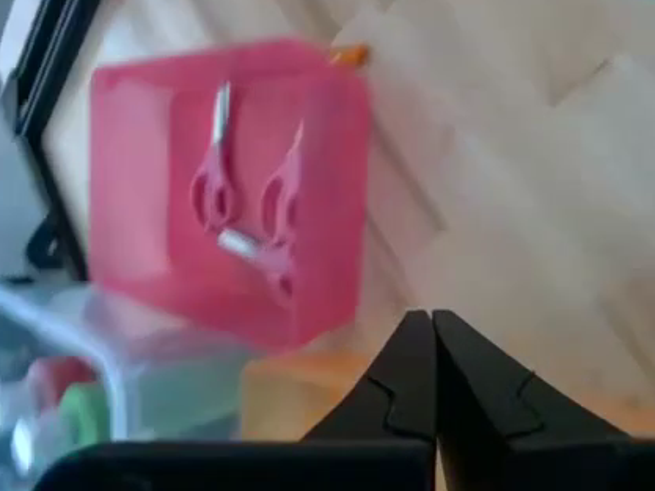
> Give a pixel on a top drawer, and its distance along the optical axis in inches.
Not in view.
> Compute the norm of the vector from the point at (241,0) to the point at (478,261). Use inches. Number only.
11.2
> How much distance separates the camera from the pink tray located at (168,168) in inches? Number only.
19.3
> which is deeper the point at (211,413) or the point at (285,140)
point at (285,140)
